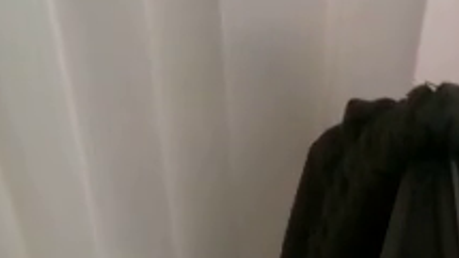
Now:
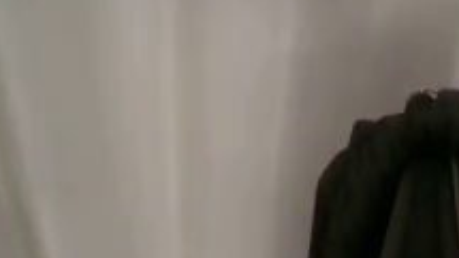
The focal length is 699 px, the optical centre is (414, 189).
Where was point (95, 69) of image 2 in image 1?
out of view
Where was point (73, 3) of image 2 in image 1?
out of view
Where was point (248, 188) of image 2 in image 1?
[49, 98]
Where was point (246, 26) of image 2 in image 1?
out of view
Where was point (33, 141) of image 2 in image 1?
out of view
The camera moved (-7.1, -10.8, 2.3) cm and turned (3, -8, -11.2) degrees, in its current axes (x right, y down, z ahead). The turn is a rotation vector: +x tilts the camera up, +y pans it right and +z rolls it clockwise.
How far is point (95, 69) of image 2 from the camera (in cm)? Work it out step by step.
In image 1: out of view, so can't triangulate
Depth ≈ 65.1 cm
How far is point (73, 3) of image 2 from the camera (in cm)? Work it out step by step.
In image 1: out of view, so can't triangulate
Depth ≈ 59.4 cm
